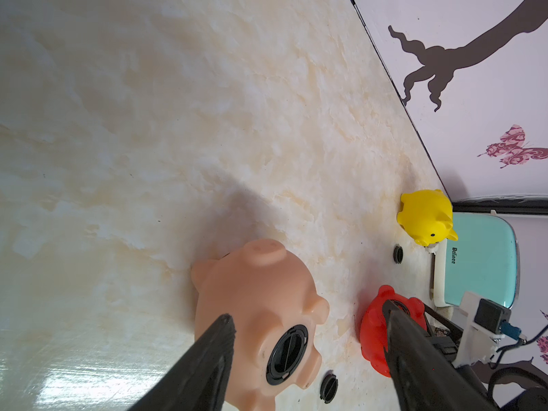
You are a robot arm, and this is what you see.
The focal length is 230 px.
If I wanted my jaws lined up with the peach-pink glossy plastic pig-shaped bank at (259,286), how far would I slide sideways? Probably 3.6 centimeters left.
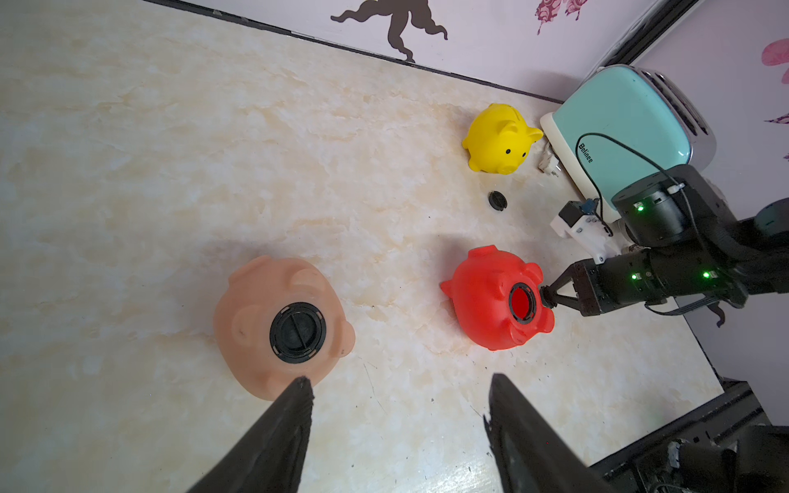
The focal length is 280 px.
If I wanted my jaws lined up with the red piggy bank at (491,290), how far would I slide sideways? Probably 10.6 centimeters right.
